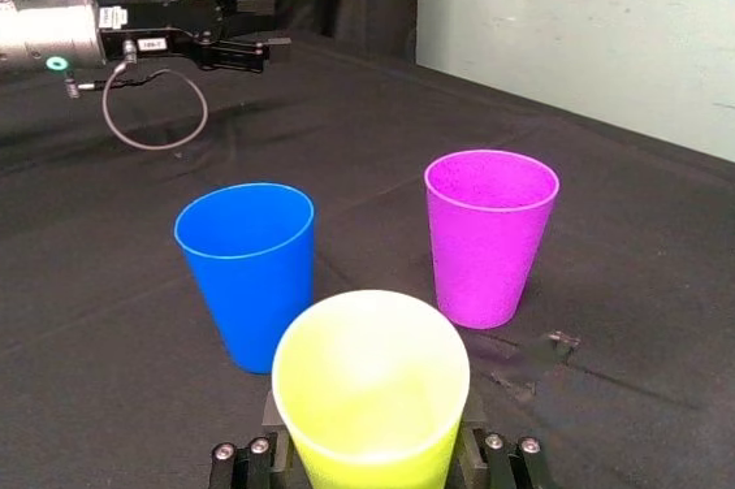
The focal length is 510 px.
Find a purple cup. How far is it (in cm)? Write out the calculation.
Position in the image: (488, 197)
Edge pixels: (488, 150), (505, 323)
Apparent size = sqrt((505 - 488)^2 + (323 - 150)^2) = 174 px
Real size ≈ 9.5 cm
Depth = focal length * real size / apparent size = 510 * 9.5 / 174 = 27.8 cm
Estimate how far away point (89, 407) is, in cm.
25.2
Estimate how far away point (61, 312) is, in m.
0.314
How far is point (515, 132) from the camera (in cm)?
48.9
